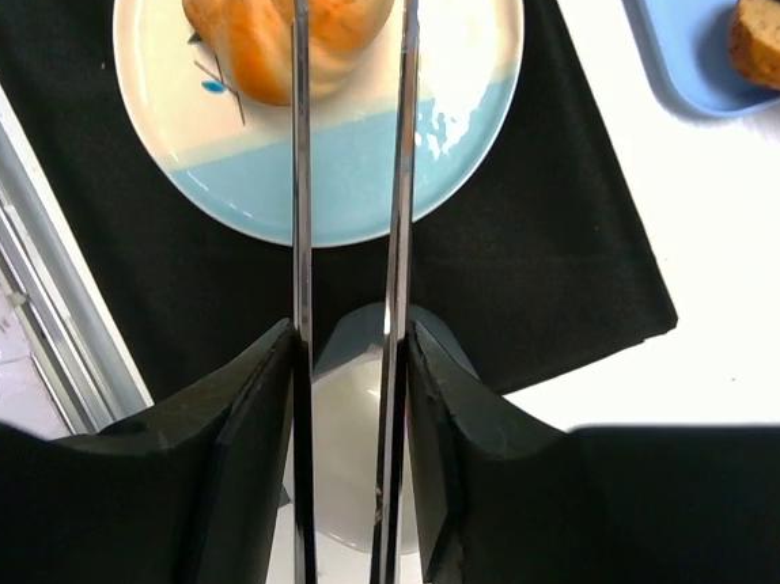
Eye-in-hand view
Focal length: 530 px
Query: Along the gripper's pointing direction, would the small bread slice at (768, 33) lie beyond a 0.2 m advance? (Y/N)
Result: N
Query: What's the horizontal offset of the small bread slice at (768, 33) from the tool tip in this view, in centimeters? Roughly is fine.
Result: right by 19 cm
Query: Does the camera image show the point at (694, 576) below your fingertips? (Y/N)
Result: Y
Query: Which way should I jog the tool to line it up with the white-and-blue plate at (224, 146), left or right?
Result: left
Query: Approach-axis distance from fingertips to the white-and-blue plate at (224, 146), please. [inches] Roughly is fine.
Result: 6 in
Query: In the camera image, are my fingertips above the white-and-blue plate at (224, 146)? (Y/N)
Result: N
